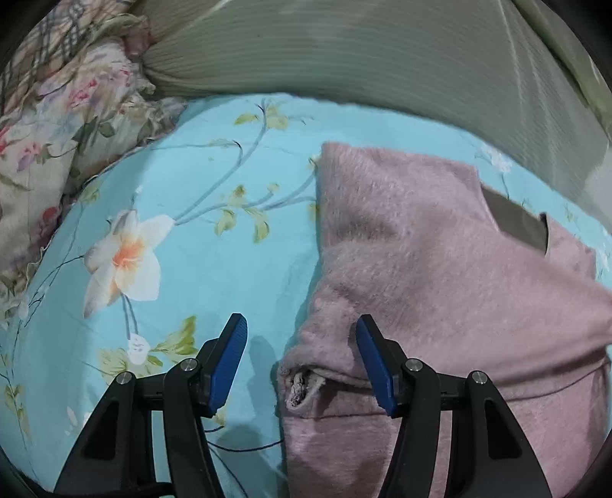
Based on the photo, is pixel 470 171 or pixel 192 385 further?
pixel 470 171

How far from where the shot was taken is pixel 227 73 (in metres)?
0.291

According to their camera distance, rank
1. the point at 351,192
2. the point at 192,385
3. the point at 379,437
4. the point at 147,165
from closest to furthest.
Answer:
1. the point at 192,385
2. the point at 379,437
3. the point at 351,192
4. the point at 147,165

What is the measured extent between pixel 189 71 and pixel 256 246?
368 millimetres

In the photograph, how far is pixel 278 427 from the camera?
12.1 cm

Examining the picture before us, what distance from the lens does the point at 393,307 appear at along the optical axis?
0.428ft

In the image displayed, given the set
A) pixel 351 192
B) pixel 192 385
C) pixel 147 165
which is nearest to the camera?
pixel 192 385

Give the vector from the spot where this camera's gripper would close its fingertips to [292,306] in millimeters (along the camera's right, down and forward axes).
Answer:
(-6, -1, 31)

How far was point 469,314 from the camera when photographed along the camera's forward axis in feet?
0.432

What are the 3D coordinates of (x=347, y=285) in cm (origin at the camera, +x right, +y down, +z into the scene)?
(2.6, 1.6, 13.3)

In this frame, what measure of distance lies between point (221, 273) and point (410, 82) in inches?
15.07

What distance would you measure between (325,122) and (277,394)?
307 mm

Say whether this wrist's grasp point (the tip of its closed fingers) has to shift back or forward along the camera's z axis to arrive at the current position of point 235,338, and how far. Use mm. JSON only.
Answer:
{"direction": "back", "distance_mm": 29}

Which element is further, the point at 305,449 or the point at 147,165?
the point at 147,165

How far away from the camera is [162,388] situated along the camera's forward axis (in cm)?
6.5

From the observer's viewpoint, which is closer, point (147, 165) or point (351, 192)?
point (351, 192)

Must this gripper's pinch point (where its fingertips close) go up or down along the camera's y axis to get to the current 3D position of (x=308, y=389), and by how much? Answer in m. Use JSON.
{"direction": "down", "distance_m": 0.037}

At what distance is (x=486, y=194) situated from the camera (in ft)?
0.699

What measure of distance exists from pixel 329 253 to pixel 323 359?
0.075 meters

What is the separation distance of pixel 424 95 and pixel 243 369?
43.8 cm

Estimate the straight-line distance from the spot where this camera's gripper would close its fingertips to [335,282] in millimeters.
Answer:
29

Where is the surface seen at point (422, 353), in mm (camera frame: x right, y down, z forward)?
(73, 58, 121)

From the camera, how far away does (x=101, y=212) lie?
20.6 centimetres

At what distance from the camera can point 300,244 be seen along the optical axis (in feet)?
0.616

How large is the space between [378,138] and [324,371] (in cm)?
28.1

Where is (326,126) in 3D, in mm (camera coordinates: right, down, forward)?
(32, -169, 272)

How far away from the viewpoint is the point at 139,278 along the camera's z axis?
0.166m
